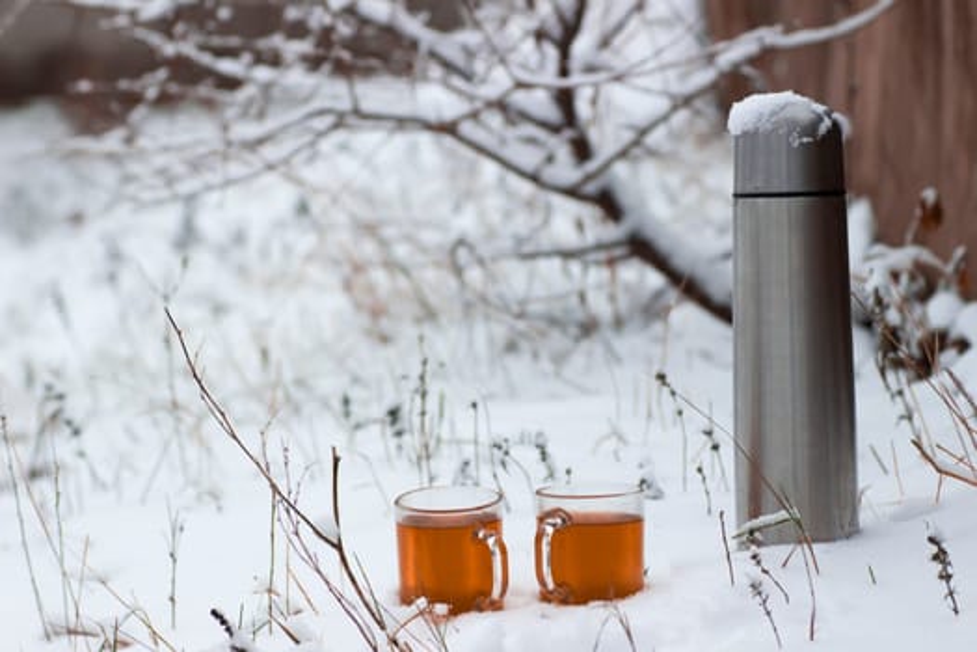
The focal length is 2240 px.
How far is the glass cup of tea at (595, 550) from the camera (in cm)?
150.2
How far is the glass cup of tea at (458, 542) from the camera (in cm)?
150.3
